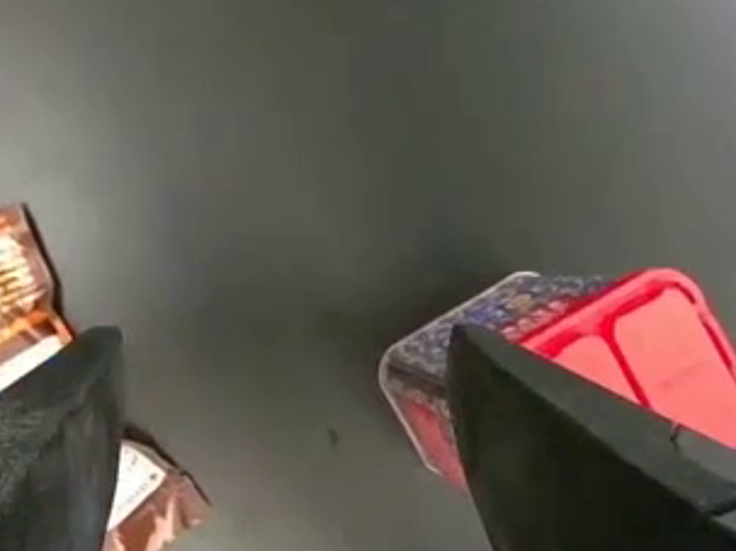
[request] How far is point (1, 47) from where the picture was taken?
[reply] 0.244 m
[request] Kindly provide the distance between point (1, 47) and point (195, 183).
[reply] 0.080 m
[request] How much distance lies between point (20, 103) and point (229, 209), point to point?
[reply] 0.078 m
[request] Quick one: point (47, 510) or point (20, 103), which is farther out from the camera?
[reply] Point (20, 103)
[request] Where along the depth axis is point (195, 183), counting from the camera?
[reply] 0.259 m
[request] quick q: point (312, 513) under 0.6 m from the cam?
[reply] Yes
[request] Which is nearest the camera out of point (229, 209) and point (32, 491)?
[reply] Point (32, 491)
